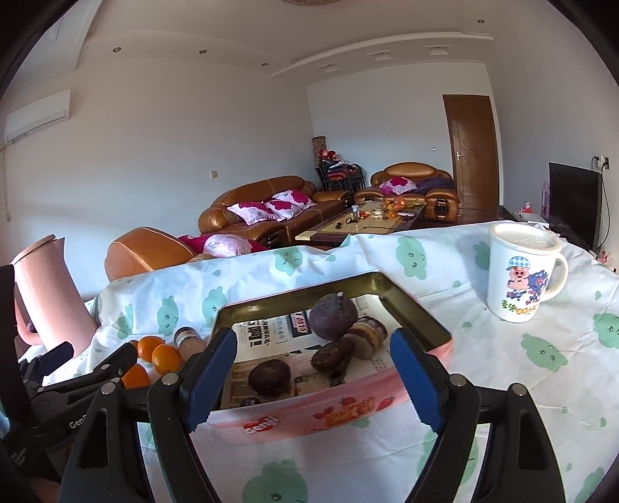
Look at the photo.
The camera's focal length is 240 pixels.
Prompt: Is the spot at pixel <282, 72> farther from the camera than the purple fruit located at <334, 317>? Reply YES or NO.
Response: YES.

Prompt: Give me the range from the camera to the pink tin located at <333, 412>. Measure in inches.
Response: 5.7in.

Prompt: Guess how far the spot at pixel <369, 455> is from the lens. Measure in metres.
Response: 0.124m.

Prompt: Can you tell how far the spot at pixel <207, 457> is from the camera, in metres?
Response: 0.128m.

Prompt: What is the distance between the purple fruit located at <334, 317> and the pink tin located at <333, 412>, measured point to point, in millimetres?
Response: 97mm.

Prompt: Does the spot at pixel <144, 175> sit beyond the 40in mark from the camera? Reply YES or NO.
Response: YES.

